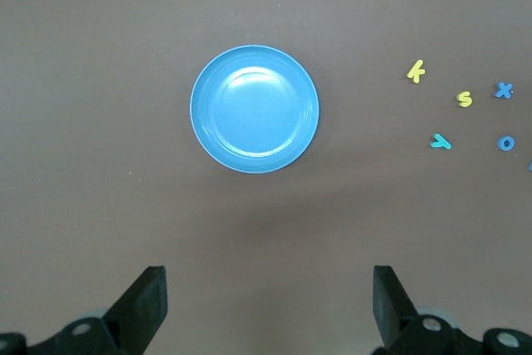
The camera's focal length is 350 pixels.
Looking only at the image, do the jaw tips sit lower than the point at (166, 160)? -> yes
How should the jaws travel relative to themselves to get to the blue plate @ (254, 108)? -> left: 5.2cm, up: 7.9cm, forward: 40.4cm
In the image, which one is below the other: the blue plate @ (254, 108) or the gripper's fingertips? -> the gripper's fingertips
